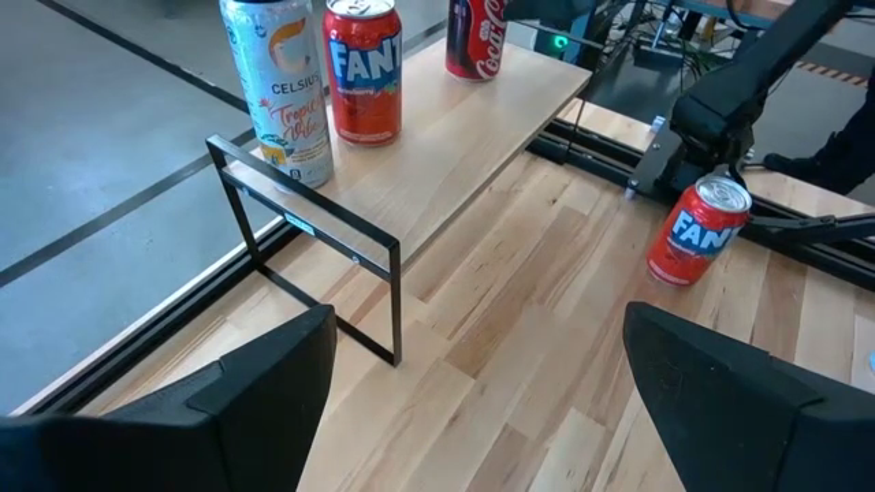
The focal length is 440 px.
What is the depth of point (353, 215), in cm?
32.1
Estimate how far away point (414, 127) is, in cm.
45.2
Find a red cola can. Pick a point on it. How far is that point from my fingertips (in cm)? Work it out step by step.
Where the fingertips would meet: pixel (482, 326), depth ≈ 11.0 cm
Red cola can: pixel (479, 26), depth ≈ 47.2 cm
Forward = object depth − fingertip depth = 47.2 − 11.0 = 36.2 cm
Right of the fingertips ≈ 3.1 cm
Down from the fingertips ≈ -25.8 cm
Total distance = √(forward² + right² + down²) = √(36.2² + 3.1² + (-25.8)²) = 44.6 cm
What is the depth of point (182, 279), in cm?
155.9
